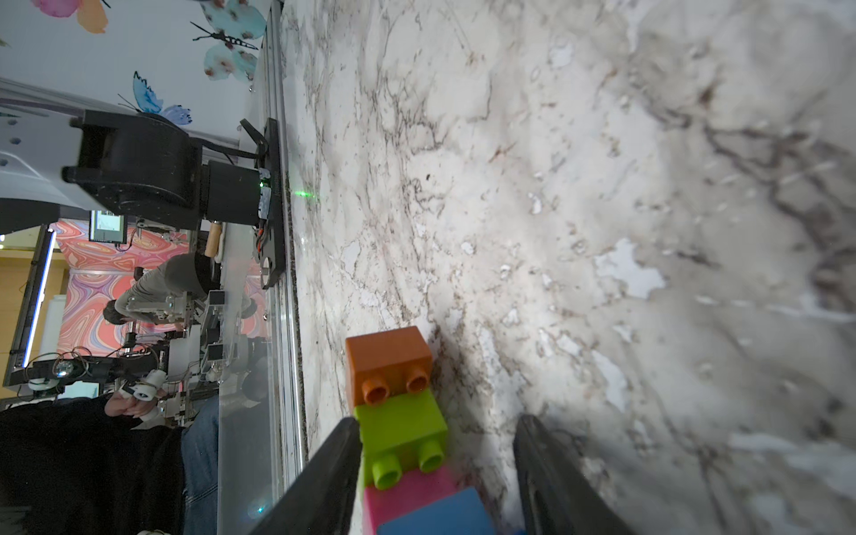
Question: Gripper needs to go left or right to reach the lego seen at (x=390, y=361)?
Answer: Left

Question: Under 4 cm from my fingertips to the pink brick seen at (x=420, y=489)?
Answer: Yep

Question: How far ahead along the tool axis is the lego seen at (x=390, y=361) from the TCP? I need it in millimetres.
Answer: 23 mm

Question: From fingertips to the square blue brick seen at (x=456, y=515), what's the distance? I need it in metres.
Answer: 0.020 m

